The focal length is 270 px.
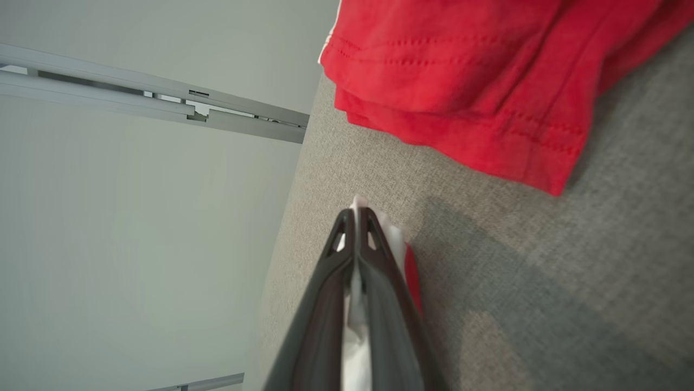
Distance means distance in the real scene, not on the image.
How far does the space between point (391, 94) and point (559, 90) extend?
4.1 centimetres

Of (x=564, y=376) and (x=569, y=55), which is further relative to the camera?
(x=564, y=376)

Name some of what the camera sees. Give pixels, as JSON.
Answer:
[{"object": "grey metal rail", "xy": [162, 98]}]

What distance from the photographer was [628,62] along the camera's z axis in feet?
0.204

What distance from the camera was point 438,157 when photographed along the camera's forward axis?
13.0 cm

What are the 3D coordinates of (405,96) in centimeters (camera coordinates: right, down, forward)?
(1.6, -2.7, 7.5)

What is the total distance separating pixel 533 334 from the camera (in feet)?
0.299

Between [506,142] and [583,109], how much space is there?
18mm

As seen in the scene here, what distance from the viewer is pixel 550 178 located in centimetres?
7.0

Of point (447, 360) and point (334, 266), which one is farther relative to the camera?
point (447, 360)

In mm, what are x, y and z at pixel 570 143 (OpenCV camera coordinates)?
(55, -13, 65)

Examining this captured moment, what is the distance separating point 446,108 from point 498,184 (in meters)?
0.053

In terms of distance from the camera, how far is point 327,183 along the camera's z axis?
0.249m

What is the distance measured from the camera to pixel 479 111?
0.068 meters

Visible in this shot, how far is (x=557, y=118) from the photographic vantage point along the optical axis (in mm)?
64

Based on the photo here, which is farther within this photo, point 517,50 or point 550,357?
point 550,357

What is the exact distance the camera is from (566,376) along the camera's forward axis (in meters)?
0.081
